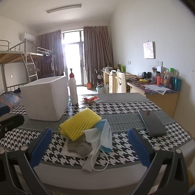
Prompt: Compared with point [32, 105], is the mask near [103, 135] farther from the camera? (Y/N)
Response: N

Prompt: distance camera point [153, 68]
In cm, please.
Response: 102.5 cm

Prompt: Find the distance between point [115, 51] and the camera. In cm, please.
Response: 312.1 cm

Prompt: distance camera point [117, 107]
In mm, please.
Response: 452 mm

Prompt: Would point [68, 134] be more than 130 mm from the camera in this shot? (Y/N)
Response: Y

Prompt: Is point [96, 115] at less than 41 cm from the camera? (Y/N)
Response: Y

